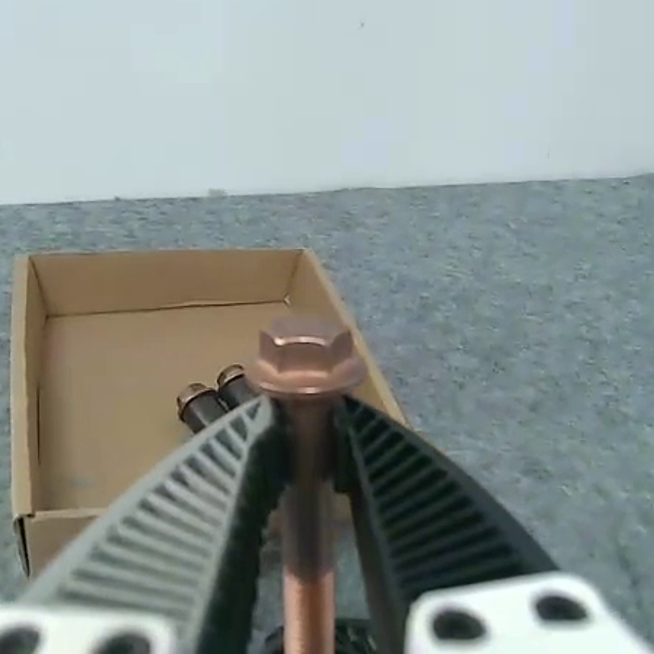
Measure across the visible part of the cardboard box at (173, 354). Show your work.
Real size ≈ 16.2 cm
Endpoints: (12, 422), (332, 287)
Size in pixels = √((332 − 12)² + (422 − 287)²) = 347 px
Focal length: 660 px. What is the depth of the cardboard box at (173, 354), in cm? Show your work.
Distance = focal length × real size / size in pixels = 660 × 16.2 / 347 = 30.8 cm
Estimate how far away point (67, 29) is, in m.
0.36
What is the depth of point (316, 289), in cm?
35.4
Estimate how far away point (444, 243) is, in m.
0.49
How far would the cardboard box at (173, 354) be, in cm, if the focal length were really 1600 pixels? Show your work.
Distance = focal length × real size / size in pixels = 1600 × 16.2 / 347 = 74.7 cm
